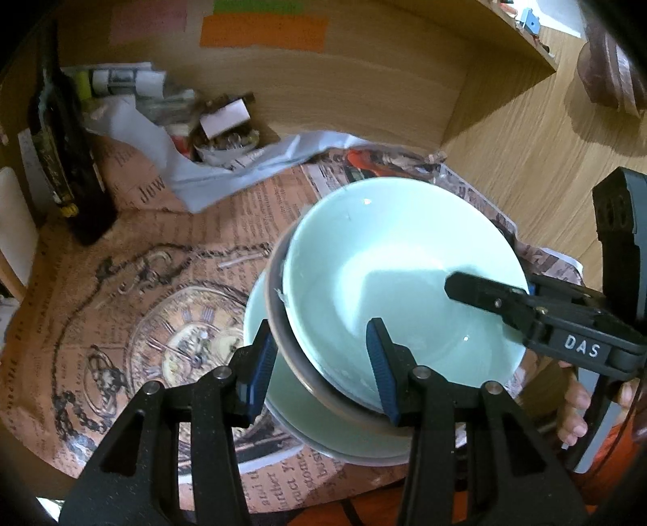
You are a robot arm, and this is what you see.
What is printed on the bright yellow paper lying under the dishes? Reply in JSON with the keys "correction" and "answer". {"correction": "The paper under the dishes is brown, not bright yellow.", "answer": "Text and pictures of old-fashioned watches"}
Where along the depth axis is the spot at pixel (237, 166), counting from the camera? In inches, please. 12.7
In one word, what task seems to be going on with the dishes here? Stacking
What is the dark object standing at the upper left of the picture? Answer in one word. Bottle
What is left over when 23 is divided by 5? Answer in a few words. A remainder of 3
